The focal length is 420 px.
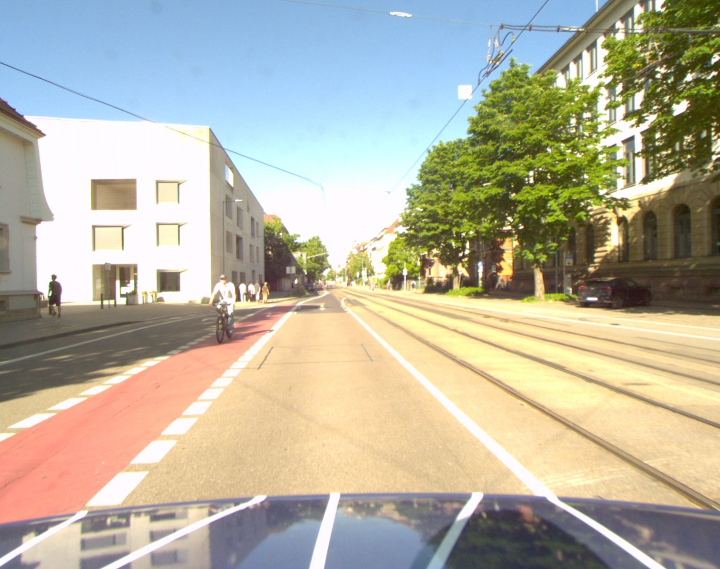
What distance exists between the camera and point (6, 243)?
15690 millimetres

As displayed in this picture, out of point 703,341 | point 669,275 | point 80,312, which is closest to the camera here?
point 703,341

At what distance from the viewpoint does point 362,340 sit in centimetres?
1187

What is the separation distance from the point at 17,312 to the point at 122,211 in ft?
56.5

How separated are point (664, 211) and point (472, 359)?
74.4 feet

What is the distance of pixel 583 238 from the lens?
107 ft

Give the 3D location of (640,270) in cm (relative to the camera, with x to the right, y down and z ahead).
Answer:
(1696, -89, 2686)

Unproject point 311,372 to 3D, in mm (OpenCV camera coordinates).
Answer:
(-951, 1645, 7914)

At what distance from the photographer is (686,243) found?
24134 mm

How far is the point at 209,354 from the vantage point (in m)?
9.90

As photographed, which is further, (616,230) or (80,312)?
(616,230)

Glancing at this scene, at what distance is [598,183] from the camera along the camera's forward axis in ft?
74.7

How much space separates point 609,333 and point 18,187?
2229 cm

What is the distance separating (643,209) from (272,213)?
61777mm

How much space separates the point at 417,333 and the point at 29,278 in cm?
1628

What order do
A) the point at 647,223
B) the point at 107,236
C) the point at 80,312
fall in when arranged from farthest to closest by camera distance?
the point at 107,236, the point at 647,223, the point at 80,312

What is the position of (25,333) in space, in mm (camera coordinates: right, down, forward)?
(-11353, 1659, 13590)

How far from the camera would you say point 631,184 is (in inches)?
1089

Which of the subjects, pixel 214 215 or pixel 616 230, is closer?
pixel 616 230

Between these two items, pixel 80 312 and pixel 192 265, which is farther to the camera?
pixel 192 265

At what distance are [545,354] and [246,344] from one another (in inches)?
294

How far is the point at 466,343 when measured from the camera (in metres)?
11.0

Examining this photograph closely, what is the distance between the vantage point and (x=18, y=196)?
16.4m
